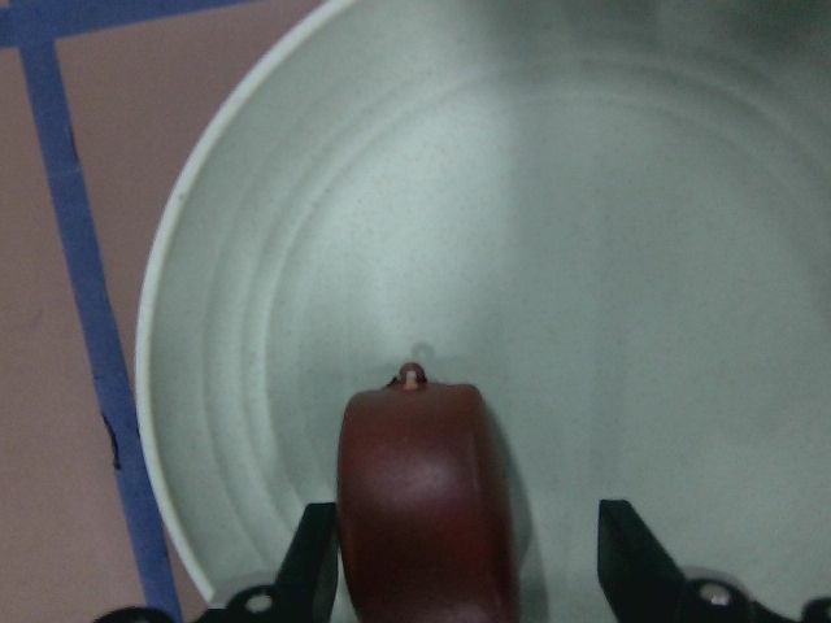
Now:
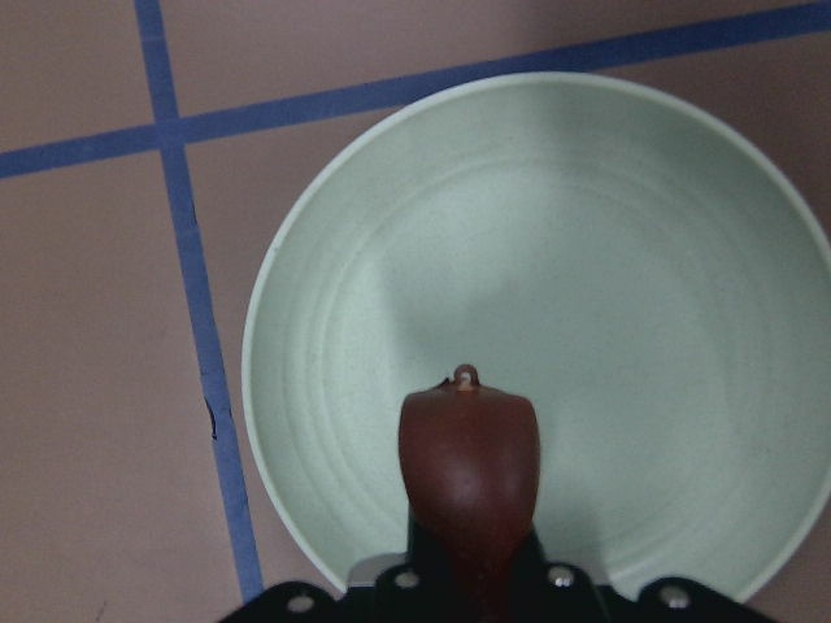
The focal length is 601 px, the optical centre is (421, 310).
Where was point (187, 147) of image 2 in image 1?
[59, 43]
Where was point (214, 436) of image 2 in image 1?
[117, 465]
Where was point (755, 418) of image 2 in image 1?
out of view
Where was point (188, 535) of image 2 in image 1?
[89, 595]
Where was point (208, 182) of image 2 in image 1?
[91, 97]
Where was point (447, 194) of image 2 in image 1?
[448, 115]
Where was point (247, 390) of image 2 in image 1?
[145, 411]
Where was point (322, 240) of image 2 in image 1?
[258, 184]
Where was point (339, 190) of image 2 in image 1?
[281, 103]
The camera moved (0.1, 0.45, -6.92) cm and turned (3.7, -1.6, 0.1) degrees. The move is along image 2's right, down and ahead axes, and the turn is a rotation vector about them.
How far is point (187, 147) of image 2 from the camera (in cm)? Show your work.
In image 1: (59, 43)
Lens distortion: small
With the camera's turn undone = (59, 43) rotated by (-3.7, 1.6, -0.1) degrees = (90, 93)
Parallax in x = 90 - 187 = -97 px
Pixels from centre = 90 - 421 = -331 px
Depth = (focal length * move right - pixels from centre * move ahead) / parallax = (601 * 0.1 - (-331) * (-6.92)) / (-97) = (60.1 - 2290.52) / (-97) = -2230.42 / (-97) = 23.0 cm
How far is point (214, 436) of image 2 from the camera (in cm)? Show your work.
In image 1: (117, 465)
Lens distortion: small
With the camera's turn undone = (117, 465) rotated by (-3.7, 1.6, -0.1) degrees = (133, 505)
Parallax in x = 133 - 214 = -81 px
Pixels from centre = 133 - 421 = -288 px
Depth = (focal length * move right - pixels from centre * move ahead) / parallax = (601 * 0.1 - (-288) * (-6.92)) / (-81) = (60.1 - 1992.96) / (-81) = -1932.86 / (-81) = 23.9 cm
